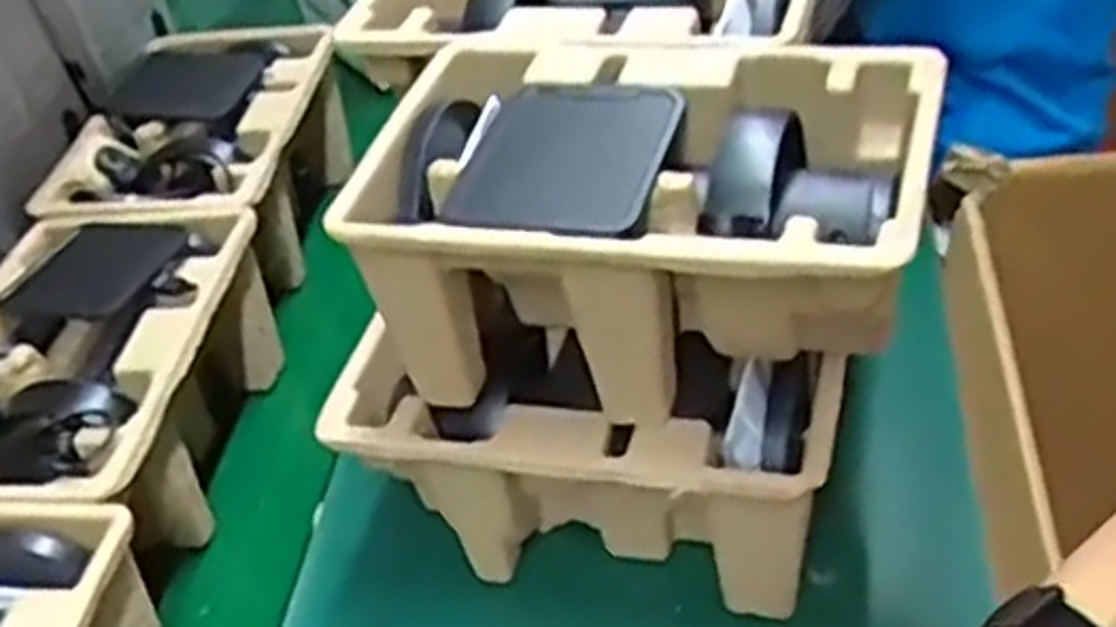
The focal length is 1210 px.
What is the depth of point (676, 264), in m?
0.47
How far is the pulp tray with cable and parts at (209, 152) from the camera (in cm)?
83.2
